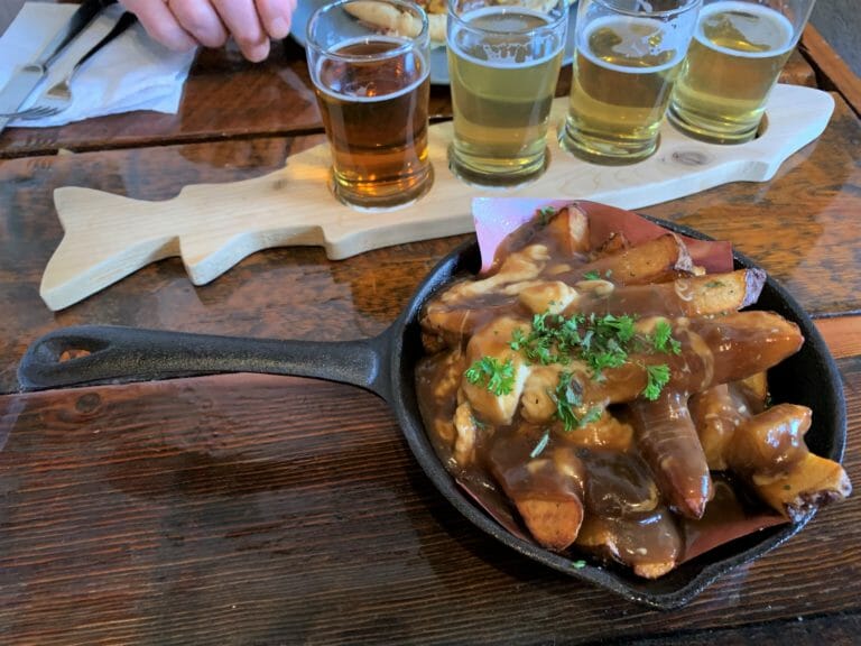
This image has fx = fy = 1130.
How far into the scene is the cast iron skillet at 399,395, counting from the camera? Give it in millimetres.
About 366 mm.

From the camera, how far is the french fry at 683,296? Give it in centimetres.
About 36.8 cm.

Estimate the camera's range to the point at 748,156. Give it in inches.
About 19.7 in.

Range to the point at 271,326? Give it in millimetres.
About 446 mm.

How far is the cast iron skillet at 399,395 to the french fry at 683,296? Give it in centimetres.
About 9.8 cm.

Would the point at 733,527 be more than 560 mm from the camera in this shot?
No.

